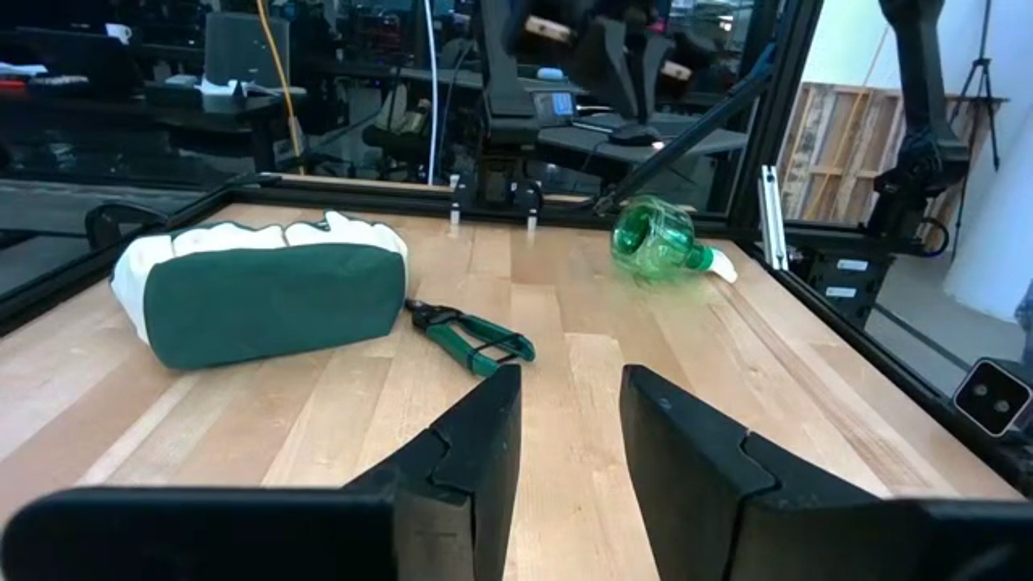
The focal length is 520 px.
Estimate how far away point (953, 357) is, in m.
2.349
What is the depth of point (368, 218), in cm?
72.5
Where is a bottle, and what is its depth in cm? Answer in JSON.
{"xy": [657, 249], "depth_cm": 59.5}
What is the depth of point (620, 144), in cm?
107.1
